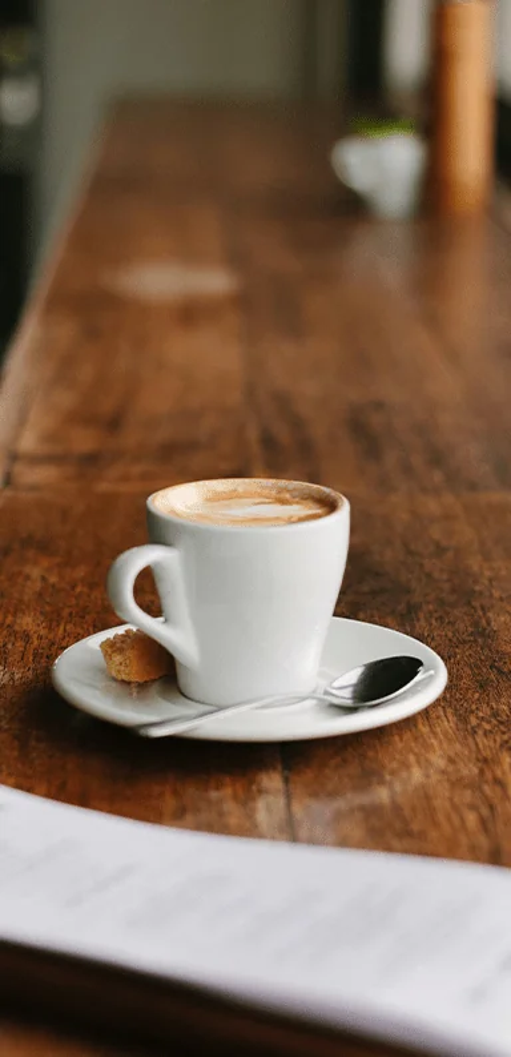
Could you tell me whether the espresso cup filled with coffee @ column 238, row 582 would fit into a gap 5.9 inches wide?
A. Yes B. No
A
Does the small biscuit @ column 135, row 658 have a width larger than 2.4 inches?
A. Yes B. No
B
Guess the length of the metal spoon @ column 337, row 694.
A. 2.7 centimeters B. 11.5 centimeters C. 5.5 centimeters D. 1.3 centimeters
B
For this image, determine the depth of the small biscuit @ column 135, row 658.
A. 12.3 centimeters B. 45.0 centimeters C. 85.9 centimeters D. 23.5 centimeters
C
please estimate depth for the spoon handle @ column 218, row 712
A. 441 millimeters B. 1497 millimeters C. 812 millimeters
C
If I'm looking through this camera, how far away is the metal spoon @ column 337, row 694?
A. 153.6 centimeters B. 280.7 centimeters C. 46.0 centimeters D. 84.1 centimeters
D
